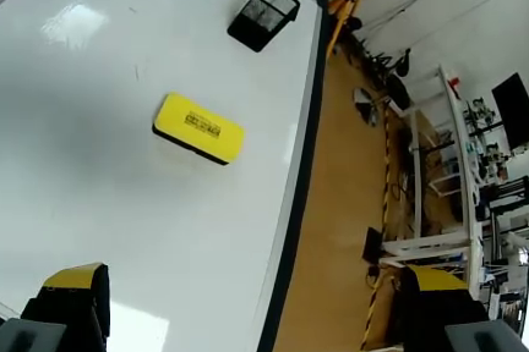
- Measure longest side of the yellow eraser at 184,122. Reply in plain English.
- The maximum extent of the yellow eraser at 184,122 is roughly 10.7 cm.
